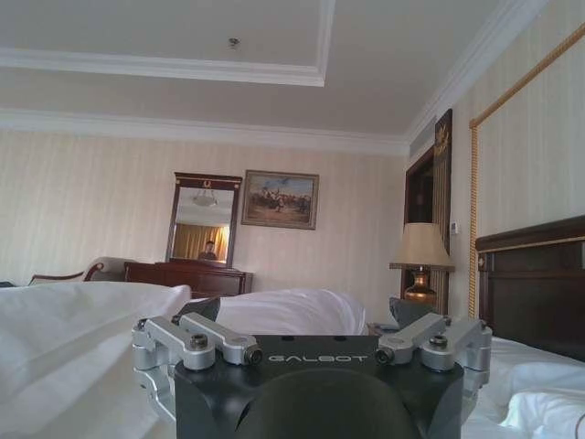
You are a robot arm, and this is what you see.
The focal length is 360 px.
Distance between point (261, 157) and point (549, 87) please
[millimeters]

2688

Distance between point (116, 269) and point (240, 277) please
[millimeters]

1112

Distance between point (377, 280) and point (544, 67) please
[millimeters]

2383

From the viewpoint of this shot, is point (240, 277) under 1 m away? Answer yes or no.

no

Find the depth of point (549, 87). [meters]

1.567

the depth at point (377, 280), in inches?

141.7

